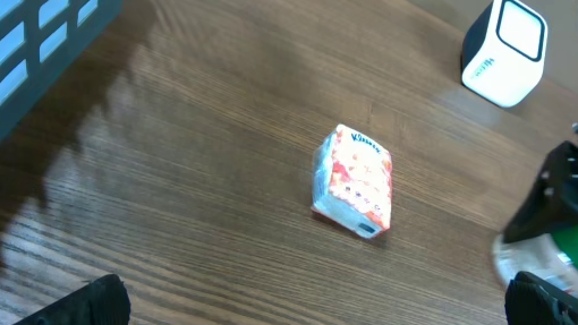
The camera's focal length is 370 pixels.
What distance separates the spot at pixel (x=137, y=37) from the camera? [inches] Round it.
12in
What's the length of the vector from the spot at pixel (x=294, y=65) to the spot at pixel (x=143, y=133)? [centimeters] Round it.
16cm
